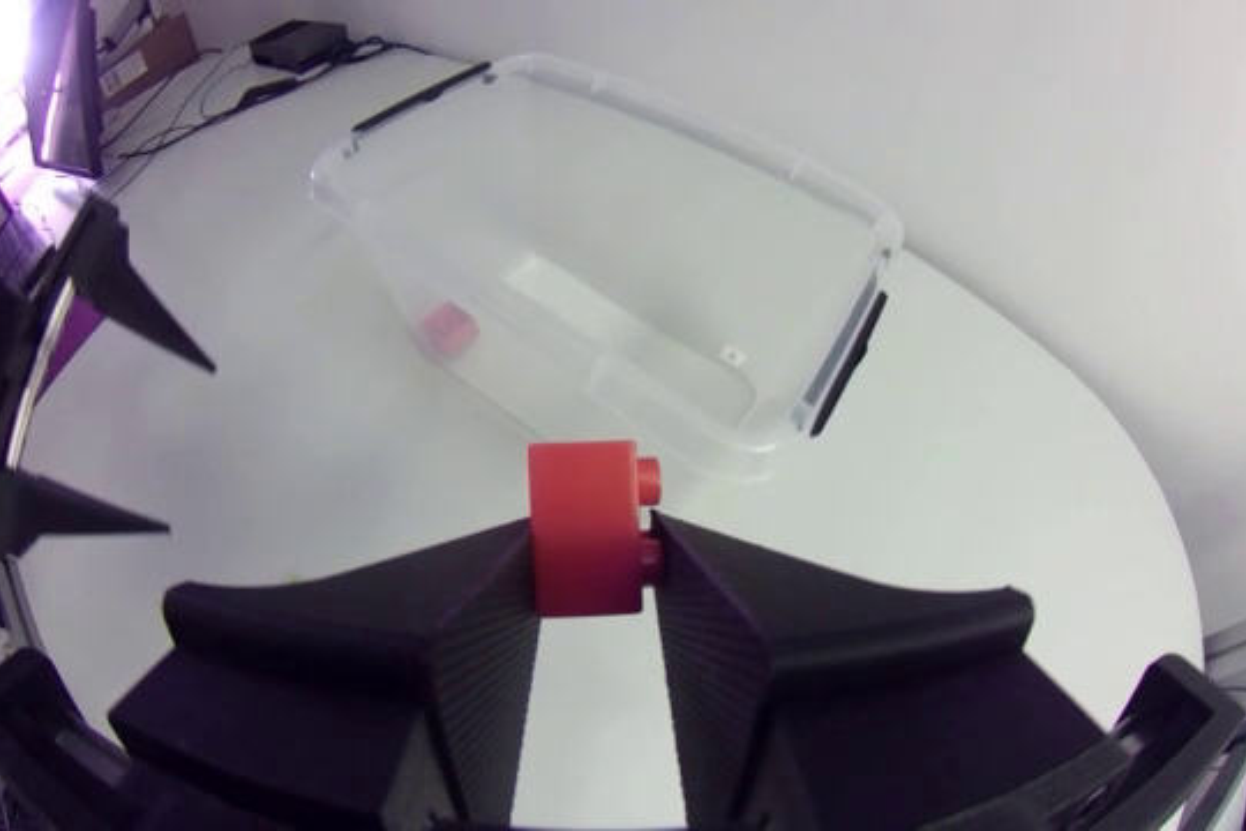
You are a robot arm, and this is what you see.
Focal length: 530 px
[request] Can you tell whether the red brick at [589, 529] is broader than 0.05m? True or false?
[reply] False.
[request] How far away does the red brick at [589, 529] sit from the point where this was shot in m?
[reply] The red brick at [589, 529] sits about 0.095m away.
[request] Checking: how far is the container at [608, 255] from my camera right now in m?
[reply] Looks like 0.396m.
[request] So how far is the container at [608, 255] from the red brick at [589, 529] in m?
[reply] That's roughly 0.327m.
